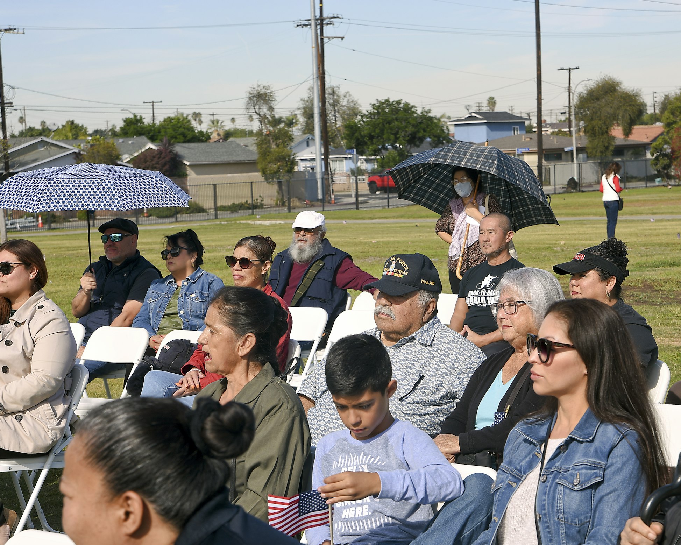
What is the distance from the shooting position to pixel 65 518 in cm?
146

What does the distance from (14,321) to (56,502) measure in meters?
1.47

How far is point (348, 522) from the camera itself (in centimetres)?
270

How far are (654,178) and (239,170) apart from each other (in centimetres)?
3297

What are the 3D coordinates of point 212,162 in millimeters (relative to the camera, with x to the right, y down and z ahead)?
(-10405, -8995, 59561)

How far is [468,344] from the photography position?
3964 millimetres

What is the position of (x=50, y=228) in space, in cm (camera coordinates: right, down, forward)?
(-1366, -205, 3435)

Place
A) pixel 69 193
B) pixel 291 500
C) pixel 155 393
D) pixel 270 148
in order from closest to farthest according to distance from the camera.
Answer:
pixel 291 500, pixel 155 393, pixel 69 193, pixel 270 148

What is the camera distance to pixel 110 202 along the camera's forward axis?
6.66 meters

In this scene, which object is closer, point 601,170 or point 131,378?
point 131,378

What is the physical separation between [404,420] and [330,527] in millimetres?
918

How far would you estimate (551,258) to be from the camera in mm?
15216

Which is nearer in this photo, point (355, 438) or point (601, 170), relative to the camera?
point (355, 438)

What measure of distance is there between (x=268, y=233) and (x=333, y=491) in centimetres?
2246

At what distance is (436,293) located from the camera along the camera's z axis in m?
4.08

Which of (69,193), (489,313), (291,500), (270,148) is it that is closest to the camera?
(291,500)

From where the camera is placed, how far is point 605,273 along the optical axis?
429 centimetres

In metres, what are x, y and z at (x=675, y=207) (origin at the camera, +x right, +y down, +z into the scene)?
(13.43, -2.59, 29.37)

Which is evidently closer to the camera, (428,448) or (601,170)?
(428,448)

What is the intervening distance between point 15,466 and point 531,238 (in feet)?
59.7

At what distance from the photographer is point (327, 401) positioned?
3557mm

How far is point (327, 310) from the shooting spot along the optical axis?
21.3ft

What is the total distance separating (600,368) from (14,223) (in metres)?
37.5
